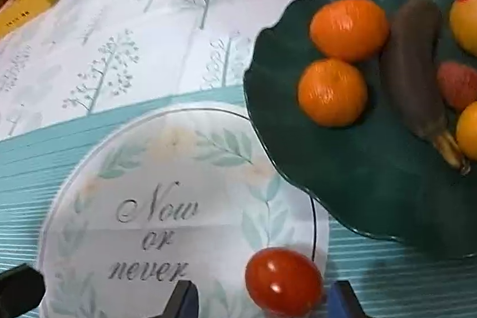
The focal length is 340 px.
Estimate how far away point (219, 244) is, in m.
0.182
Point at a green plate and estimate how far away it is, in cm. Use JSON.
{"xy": [400, 202], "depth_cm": 15.8}
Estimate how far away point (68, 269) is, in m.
0.196
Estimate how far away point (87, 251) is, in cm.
19.9
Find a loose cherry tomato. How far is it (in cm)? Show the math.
Position in the image: (283, 282)
Edges: (245, 282), (323, 282)
Span in pixels = 323 - 245 = 78 px
Real span ~ 3.4 cm
Distance from the camera = focal length * real span / span in pixels = 340 * 3.4 / 78 = 14.8 cm
